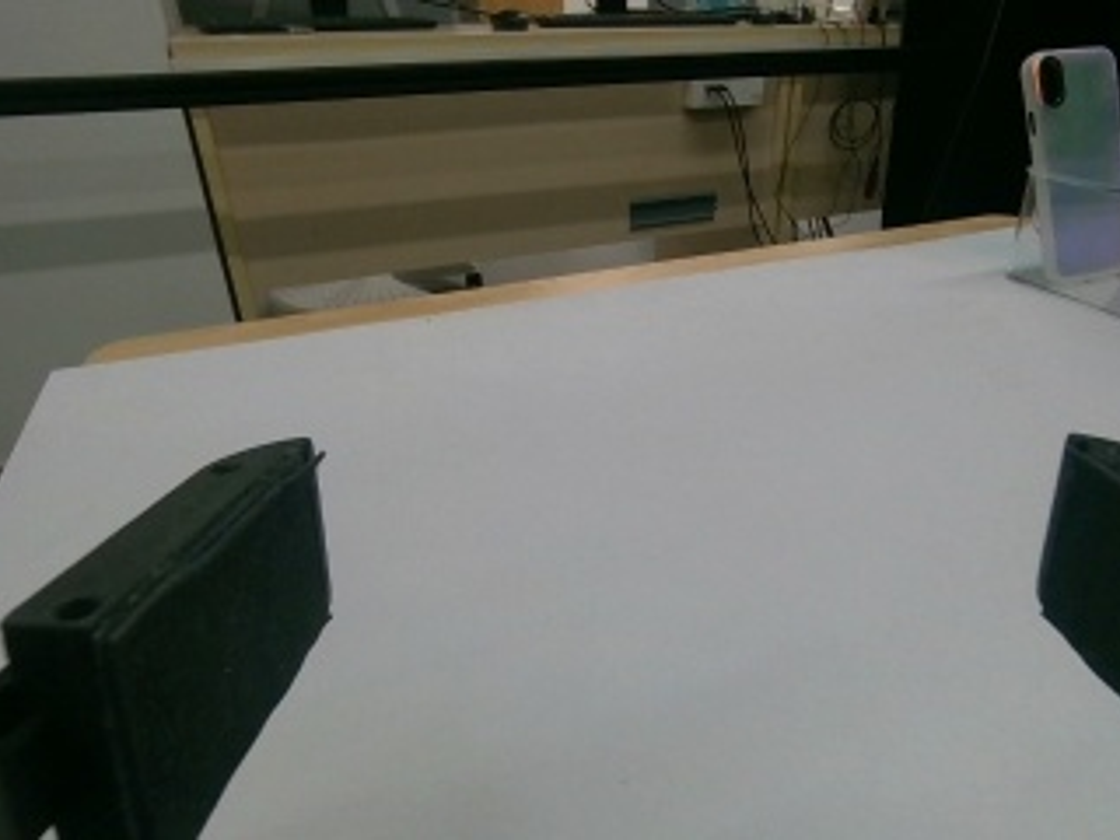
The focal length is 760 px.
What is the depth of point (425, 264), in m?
1.517
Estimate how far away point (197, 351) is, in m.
0.420
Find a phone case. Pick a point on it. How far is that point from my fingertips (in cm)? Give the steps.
Where the fingertips would meet: at (664, 470), depth: about 11.4 cm
Phone case: at (1076, 120), depth: about 48.7 cm
Forward = object depth - fingertip depth = 48.7 - 11.4 = 37.3 cm
Right of the fingertips: about 29.8 cm
Down from the fingertips: about -20.1 cm
Distance = sqrt(forward^2 + right^2 + down^2) = sqrt(37.3^2 + 29.8^2 + (-20.1)^2) = 51.8 cm
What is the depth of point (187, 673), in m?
0.066
